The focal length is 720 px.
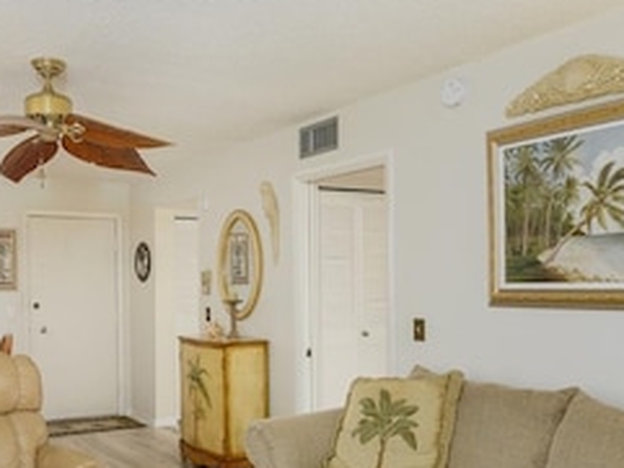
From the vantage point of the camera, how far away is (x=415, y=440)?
304 cm

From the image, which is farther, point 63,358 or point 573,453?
point 63,358

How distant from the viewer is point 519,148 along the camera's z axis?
3296 millimetres

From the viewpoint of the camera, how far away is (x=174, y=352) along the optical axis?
624cm

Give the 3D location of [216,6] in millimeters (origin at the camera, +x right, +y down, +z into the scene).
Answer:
(-357, -805, 2588)

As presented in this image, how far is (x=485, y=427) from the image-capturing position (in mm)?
2970

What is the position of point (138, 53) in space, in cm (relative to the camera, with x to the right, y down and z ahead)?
(-75, -77, 303)

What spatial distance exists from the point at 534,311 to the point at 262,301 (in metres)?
2.03

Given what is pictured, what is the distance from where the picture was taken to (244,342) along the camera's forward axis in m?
4.68

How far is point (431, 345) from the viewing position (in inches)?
145

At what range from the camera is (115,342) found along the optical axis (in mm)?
6589

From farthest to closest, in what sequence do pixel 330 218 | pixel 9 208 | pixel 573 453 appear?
pixel 9 208
pixel 330 218
pixel 573 453

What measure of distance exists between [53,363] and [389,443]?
13.7 ft

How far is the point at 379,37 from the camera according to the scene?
3.07m

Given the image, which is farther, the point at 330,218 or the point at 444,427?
the point at 330,218

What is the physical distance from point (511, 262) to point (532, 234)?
0.16 m

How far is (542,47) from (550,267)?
915 mm

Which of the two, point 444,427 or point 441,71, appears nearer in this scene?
point 444,427

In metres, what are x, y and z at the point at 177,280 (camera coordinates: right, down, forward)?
(-1.23, 0.43, 6.32)

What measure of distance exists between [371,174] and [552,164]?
5.85 feet

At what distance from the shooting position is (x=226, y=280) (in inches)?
203

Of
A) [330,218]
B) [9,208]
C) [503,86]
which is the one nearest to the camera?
[503,86]

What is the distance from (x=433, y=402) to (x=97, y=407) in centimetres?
428
